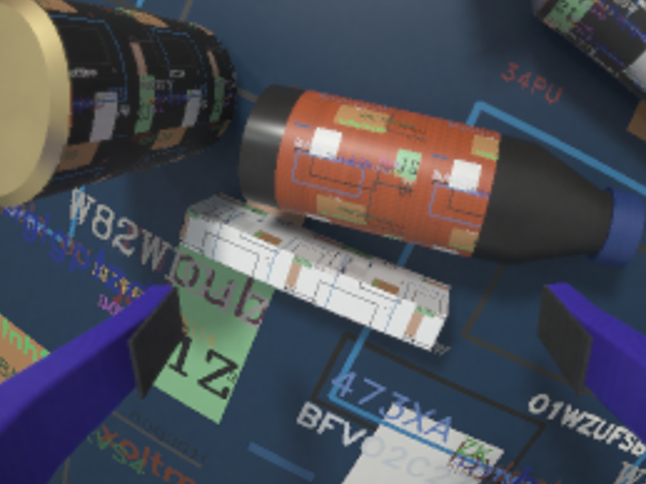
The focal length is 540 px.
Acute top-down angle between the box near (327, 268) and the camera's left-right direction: 19 degrees
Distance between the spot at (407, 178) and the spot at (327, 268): 2 inches
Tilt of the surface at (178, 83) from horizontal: 90 degrees
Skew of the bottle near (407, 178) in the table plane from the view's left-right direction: 11 degrees
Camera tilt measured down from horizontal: 68 degrees
